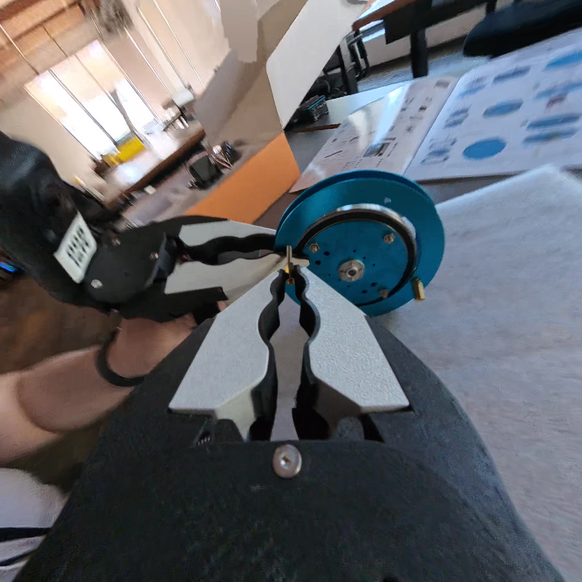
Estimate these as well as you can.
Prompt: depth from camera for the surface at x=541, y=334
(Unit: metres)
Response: about 0.152 metres

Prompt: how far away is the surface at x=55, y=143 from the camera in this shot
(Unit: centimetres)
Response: about 496.9 centimetres

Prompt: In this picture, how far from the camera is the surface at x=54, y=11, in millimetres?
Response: about 4366 millimetres

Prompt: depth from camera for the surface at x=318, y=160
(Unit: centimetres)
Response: about 47.1 centimetres

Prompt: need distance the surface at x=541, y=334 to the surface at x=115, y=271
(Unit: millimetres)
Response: about 289 millimetres

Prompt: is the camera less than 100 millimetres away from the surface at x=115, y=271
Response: no

